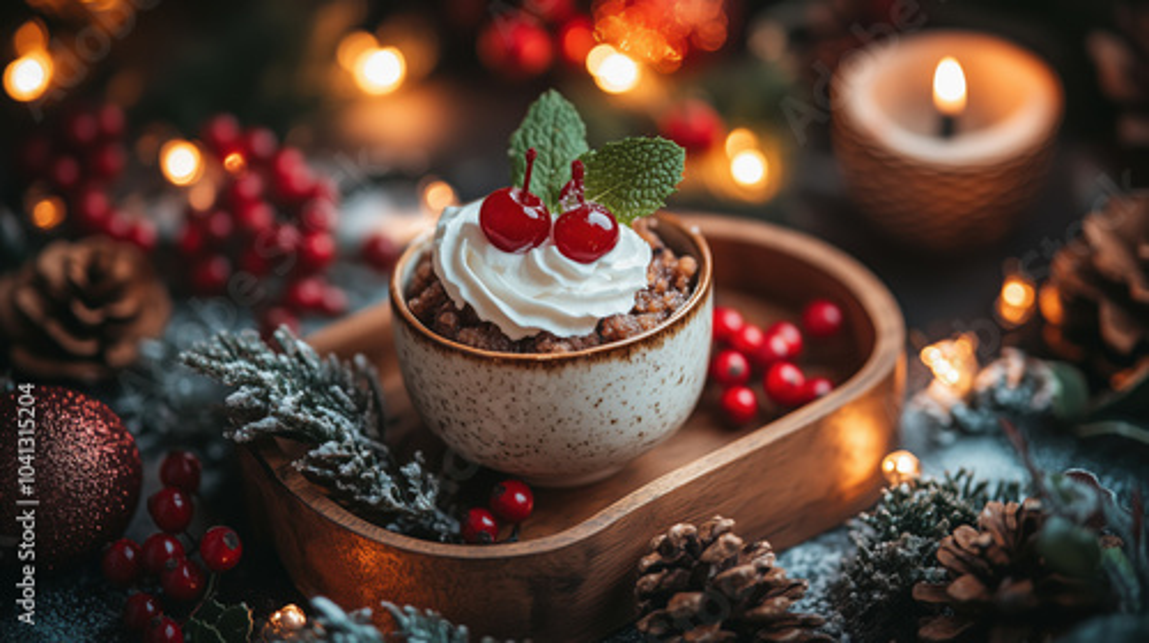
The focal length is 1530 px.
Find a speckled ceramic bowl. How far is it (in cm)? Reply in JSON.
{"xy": [559, 386], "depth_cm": 44.1}
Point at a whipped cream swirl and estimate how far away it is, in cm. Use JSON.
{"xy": [536, 279], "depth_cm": 45.2}
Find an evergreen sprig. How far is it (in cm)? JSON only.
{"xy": [325, 425], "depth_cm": 46.2}
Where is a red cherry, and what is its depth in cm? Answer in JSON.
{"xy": [515, 217], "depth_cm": 45.0}
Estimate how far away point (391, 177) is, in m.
0.656
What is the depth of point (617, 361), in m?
0.443
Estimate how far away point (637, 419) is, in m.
0.457
